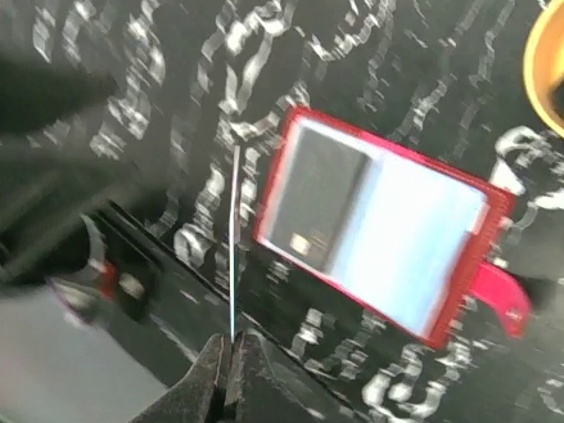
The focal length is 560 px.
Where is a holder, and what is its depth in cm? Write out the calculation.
Position in the image: (378, 229)
Opposite edges: (267, 183), (523, 291)
Size in pixels = sqrt((523 - 267)^2 + (291 - 183)^2) = 278 px
Actual size ≈ 18.2 cm
Distance from the camera = focal length * actual size / size in pixels = 560 * 18.2 / 278 = 36.7 cm
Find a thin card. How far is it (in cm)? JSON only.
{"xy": [233, 223], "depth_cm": 43.6}
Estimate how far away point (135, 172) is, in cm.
26.4
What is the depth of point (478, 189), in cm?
31.1
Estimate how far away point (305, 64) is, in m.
0.374
